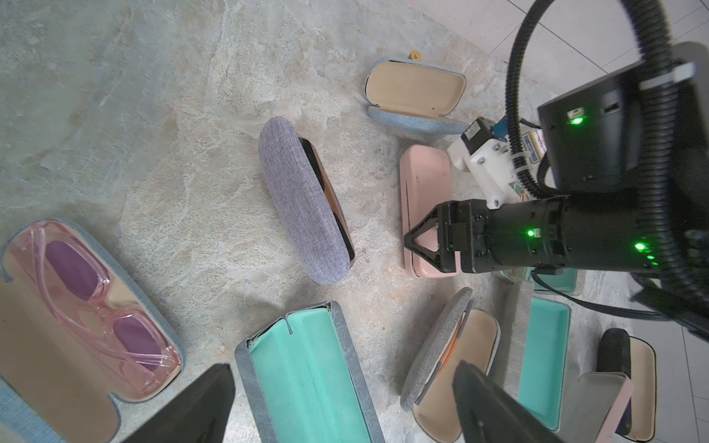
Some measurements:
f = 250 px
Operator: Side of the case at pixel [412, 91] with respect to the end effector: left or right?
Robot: right
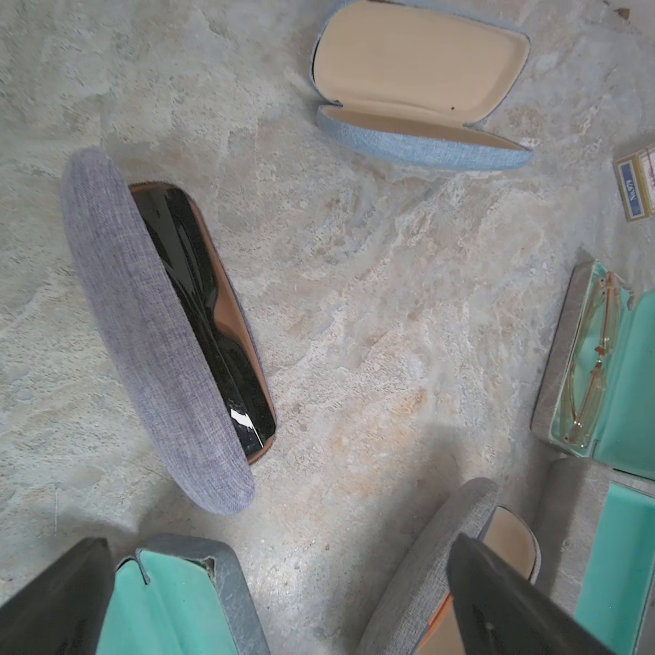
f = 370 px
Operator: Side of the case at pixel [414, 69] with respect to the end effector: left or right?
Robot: right
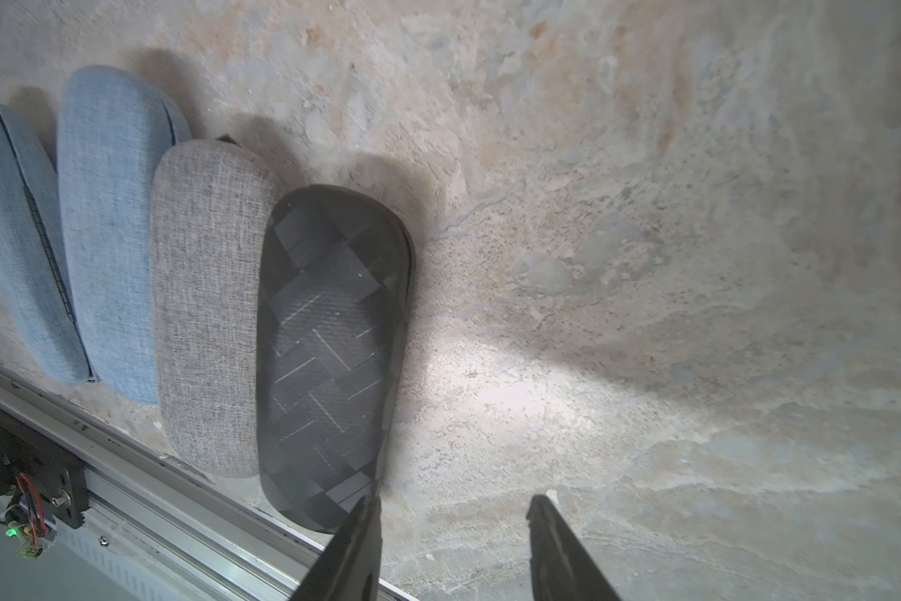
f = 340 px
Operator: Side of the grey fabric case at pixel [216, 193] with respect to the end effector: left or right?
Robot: left
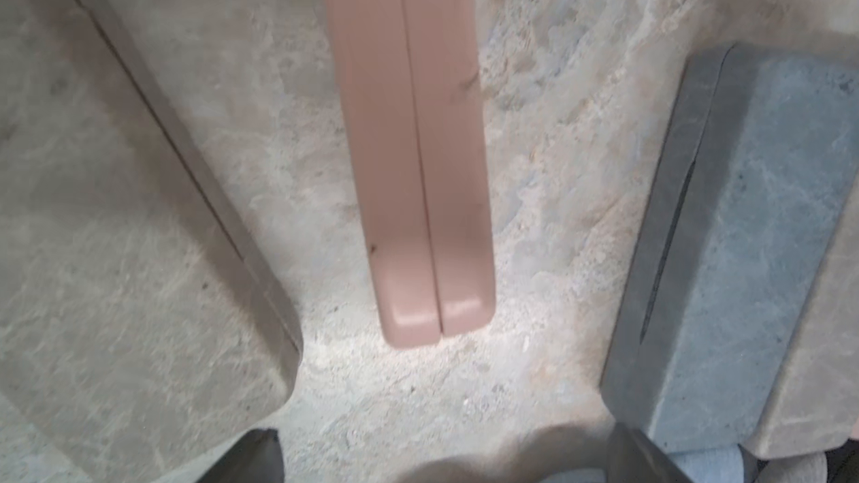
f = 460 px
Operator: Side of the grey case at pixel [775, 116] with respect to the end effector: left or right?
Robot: right
